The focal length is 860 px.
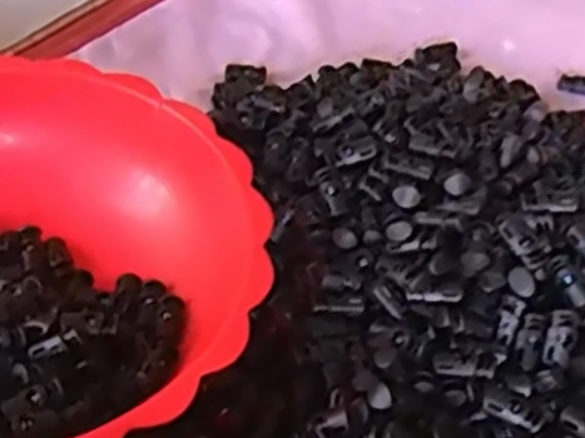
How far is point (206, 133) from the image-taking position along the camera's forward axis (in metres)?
0.440

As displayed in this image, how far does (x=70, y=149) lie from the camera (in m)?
0.443

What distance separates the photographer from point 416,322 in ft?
1.362

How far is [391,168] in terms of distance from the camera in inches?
18.37

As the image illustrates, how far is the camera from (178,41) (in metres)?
0.609

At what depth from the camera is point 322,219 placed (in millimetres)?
448

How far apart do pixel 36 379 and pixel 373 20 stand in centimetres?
38.5

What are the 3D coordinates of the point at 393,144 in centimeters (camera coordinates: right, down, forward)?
(5.2, -3.8, 47.9)

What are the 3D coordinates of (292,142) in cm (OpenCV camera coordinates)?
(-0.2, -4.2, 48.9)

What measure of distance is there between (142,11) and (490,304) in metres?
0.339

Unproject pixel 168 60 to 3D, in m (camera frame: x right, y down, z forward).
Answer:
(-0.086, -0.107, 0.593)

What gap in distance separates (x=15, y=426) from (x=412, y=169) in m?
0.241

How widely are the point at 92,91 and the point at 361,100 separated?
0.156 metres

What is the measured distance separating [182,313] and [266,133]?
12.8 cm

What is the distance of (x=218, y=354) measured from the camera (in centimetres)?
35.6

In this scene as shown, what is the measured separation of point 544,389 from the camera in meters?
0.403

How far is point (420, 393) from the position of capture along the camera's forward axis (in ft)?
1.285
